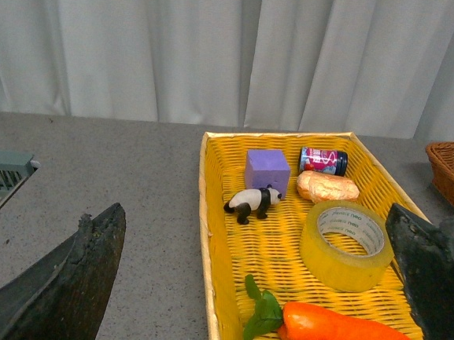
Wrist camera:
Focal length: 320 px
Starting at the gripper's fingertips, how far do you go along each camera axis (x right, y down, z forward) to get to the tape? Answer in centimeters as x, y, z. (12.5, 11.4, 26.1)
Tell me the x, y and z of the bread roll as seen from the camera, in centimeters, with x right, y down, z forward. (14.1, 4.8, 47.4)
